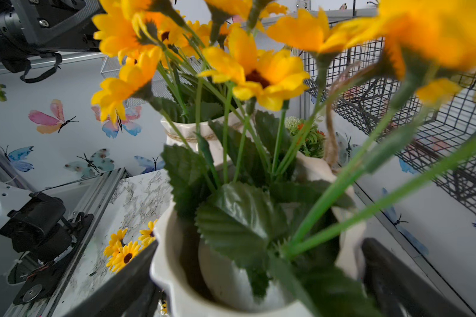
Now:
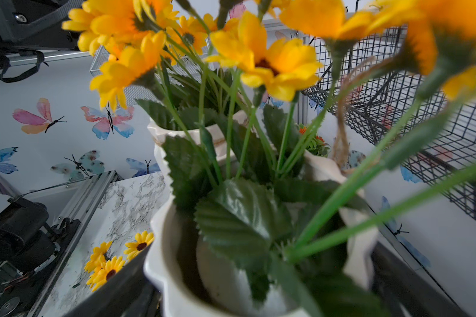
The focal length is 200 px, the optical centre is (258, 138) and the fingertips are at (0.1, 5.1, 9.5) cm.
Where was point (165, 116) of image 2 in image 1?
[176, 112]
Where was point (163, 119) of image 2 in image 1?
[174, 115]
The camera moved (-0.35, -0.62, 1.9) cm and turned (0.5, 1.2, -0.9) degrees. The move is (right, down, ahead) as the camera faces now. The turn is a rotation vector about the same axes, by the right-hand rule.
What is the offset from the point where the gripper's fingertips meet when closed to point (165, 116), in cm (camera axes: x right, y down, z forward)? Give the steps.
Match in image 1: (176, 112)
Lens distortion: small
Without the rotation = (176, 112) rotated by (-0.5, -1.2, 0.9) degrees = (172, 112)
Shift in x = 172 - 165 = 7 px, too small to triangulate
Estimated depth ≈ 15.7 cm
Right of the camera ≈ -7.4 cm
Down from the camera ≈ -1.6 cm
Offset = (right, down, depth) - fingertips = (-7.4, -1.6, 15.7) - (0.1, 5.1, 9.5) = (-7.5, -6.7, 6.2) cm
Is that point where the fingertips would close? no
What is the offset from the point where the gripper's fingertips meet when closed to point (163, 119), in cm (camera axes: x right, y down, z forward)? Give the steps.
Match in image 1: (174, 115)
Lens distortion: small
Without the rotation = (174, 115) rotated by (-0.5, -1.2, 0.9) degrees = (169, 115)
Shift in x = 169 - 163 = 6 px, too small to triangulate
Estimated depth ≈ 15.6 cm
Right of the camera ≈ -7.5 cm
Down from the camera ≈ -1.3 cm
Offset = (right, down, depth) - fingertips = (-7.5, -1.3, 15.6) - (0.1, 5.1, 9.5) = (-7.6, -6.4, 6.1) cm
Is that point where the fingertips would close? no
